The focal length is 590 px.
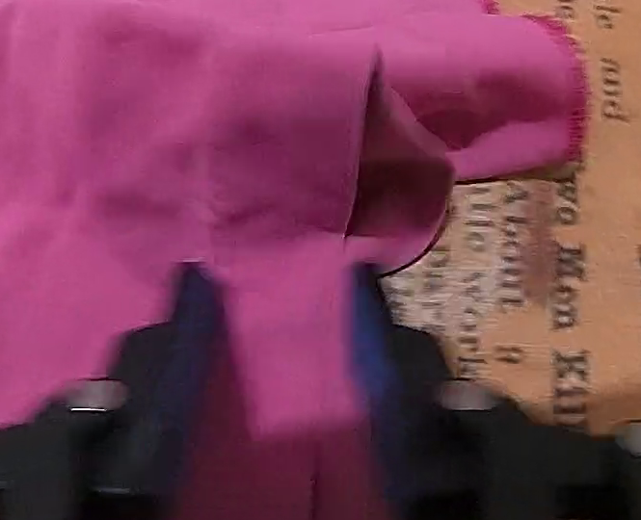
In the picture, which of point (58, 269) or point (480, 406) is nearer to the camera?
point (480, 406)

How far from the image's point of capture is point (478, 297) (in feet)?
0.419

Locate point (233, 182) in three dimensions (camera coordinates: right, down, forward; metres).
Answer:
(-0.016, -0.015, 0.111)

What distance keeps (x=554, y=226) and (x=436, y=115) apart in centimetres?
4.1

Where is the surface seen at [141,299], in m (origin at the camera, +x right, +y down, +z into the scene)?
(-0.035, 0.009, 0.114)

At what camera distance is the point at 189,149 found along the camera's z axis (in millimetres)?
112

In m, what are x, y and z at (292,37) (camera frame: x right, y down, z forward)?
(-0.005, -0.041, 0.105)

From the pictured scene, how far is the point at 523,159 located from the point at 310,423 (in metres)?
0.073

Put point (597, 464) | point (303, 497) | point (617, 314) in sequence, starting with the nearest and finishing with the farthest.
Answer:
point (597, 464) < point (303, 497) < point (617, 314)

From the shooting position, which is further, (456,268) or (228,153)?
(456,268)

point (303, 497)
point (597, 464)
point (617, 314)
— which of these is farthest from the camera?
point (617, 314)

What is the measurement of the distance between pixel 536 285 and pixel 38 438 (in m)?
0.103

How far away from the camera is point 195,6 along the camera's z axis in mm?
132

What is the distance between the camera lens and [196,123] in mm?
109

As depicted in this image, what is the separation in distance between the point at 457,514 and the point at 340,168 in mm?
64

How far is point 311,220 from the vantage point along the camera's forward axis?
4.45 inches

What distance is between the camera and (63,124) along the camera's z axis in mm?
112

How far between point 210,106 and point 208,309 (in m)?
0.038

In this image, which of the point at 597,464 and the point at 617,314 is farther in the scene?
the point at 617,314

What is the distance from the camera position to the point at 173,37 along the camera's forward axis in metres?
0.106

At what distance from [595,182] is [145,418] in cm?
11.3

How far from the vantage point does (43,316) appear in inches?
4.30

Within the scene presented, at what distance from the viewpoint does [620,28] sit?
0.144 metres
